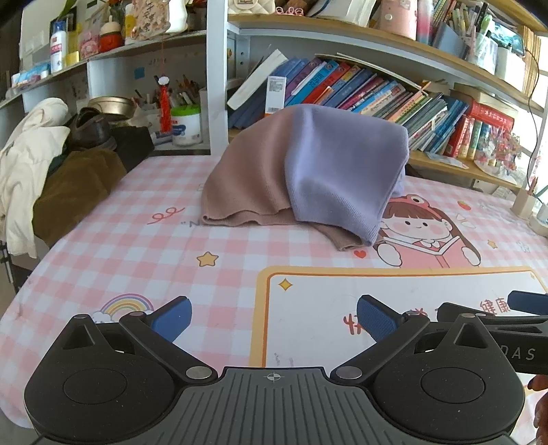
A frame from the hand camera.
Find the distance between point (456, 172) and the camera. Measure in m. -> 0.541m
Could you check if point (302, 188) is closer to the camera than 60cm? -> Yes
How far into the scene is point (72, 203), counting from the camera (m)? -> 0.321m
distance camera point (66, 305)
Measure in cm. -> 21.4cm
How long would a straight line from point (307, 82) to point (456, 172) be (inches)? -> 17.6in
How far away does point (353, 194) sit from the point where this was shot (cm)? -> 36.8cm
